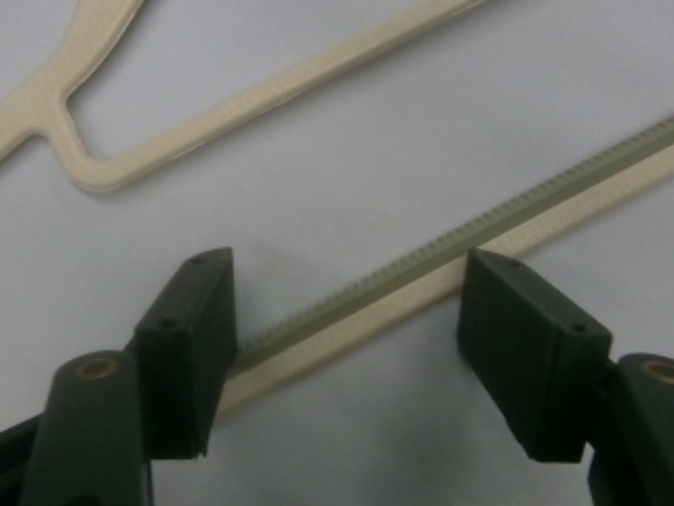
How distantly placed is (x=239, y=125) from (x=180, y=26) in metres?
0.029

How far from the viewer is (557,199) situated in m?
0.112

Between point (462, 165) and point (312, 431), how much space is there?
0.072m

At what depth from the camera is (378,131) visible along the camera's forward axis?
0.369 feet

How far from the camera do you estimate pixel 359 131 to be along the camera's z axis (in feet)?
0.369

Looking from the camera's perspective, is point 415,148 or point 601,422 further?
point 415,148

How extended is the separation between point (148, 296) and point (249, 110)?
0.051 m

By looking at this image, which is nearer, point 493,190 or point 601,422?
point 601,422

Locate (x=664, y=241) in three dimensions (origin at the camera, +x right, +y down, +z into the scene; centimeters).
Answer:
(7.6, -0.3, 11.1)

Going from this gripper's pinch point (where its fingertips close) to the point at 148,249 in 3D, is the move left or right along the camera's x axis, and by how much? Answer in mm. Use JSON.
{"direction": "left", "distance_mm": 47}

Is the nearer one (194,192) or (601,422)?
(601,422)

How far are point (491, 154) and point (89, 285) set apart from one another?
0.102 meters

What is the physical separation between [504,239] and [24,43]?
0.420 feet

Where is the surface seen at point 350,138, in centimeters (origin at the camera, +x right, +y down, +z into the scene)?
(0.3, -2.8, 11.2)

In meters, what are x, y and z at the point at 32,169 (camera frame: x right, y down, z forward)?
(-0.077, -0.021, 0.110)

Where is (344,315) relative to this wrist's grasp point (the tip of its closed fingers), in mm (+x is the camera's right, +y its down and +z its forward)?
(0, 8, -4)

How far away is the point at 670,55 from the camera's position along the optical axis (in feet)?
0.379

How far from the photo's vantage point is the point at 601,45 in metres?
0.115

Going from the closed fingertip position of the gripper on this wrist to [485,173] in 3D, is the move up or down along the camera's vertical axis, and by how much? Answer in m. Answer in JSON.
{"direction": "up", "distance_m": 0.026}

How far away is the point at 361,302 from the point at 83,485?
0.243 ft

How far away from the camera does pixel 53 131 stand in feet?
0.356

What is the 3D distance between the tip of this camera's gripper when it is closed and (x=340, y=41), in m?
0.059

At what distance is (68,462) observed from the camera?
44 millimetres

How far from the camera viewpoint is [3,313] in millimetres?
106

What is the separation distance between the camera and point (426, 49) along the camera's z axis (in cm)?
11.4
